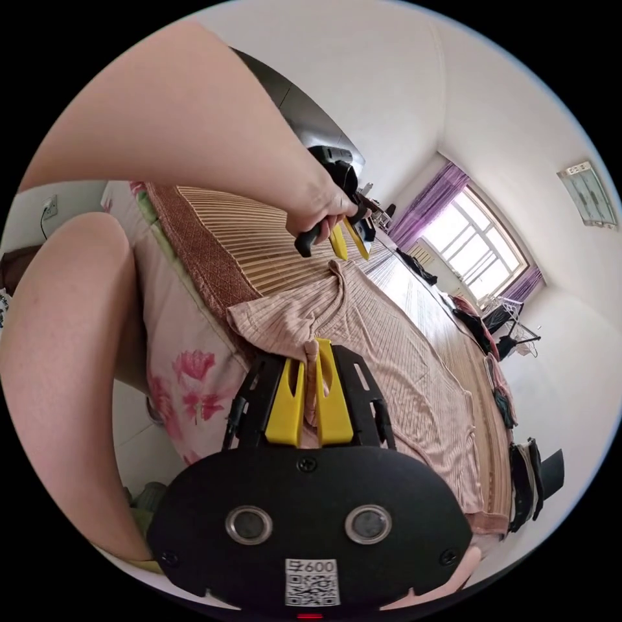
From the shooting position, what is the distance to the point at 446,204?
2.75 m

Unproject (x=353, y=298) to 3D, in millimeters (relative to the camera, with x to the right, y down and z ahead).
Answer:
(85, -40, 365)

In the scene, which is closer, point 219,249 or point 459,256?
point 219,249

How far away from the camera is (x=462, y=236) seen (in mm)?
3033

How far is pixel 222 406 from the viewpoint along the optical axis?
152 millimetres

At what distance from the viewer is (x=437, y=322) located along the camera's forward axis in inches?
28.24

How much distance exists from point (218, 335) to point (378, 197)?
3675 millimetres

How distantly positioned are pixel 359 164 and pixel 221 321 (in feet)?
7.94

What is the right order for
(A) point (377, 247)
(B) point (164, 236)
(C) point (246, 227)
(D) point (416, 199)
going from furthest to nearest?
(D) point (416, 199), (A) point (377, 247), (C) point (246, 227), (B) point (164, 236)

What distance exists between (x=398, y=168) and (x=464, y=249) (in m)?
2.41

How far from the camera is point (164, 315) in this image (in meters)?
0.17

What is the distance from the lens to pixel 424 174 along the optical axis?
2743 millimetres

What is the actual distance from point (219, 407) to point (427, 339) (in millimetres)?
547

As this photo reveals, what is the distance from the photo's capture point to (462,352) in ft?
2.37

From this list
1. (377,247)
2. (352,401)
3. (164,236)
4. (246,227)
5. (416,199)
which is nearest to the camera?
(352,401)

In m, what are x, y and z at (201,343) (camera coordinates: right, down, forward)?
(-0.115, 0.026, 0.168)

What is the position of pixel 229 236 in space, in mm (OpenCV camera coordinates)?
(-139, -136, 270)

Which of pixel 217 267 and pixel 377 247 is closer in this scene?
pixel 217 267

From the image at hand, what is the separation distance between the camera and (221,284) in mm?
208

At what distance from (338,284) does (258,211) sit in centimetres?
27.4

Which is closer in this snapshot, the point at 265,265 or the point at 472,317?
the point at 265,265

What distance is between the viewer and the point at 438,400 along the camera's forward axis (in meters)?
0.33
